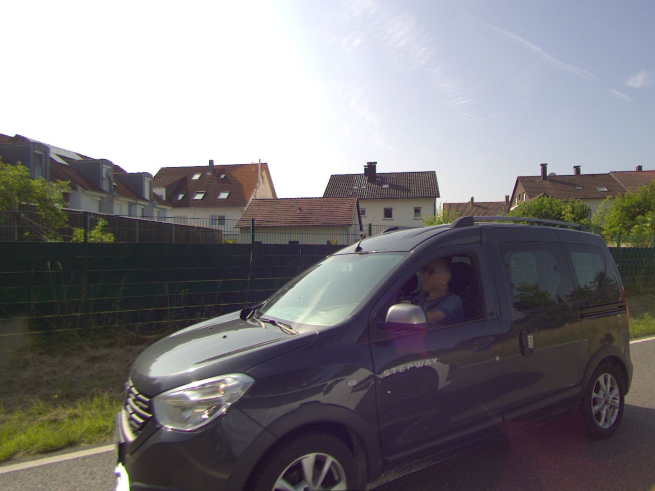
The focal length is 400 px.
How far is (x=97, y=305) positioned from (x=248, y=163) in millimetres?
48806

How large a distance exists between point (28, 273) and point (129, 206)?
33736mm

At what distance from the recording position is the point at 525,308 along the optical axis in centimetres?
343

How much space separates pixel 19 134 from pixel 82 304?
34152mm

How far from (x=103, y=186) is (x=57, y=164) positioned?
3.41 meters

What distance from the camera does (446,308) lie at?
2662 millimetres

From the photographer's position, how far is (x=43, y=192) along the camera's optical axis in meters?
8.60

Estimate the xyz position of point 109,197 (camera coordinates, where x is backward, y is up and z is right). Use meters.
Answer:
(-34.19, 3.80, -17.87)

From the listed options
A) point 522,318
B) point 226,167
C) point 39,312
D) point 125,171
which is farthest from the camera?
point 226,167

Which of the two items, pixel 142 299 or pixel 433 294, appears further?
pixel 142 299

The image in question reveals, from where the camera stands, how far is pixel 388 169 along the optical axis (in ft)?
163

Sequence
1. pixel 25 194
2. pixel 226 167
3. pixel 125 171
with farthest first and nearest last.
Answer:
pixel 226 167 → pixel 125 171 → pixel 25 194

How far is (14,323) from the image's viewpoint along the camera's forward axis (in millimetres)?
5644

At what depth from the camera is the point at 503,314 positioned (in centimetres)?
259

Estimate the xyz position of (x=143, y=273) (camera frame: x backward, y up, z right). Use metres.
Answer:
(-6.46, -0.43, -2.87)

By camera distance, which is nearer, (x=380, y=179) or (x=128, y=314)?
(x=128, y=314)

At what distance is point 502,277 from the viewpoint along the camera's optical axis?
3.50 m

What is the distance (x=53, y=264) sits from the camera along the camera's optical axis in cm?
588

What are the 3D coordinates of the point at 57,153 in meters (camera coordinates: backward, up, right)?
(-33.51, 7.08, -21.59)

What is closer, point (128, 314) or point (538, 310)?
point (538, 310)

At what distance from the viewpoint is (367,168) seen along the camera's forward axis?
48.1 metres

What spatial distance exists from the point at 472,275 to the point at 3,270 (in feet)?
19.9

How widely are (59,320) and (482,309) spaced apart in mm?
5781
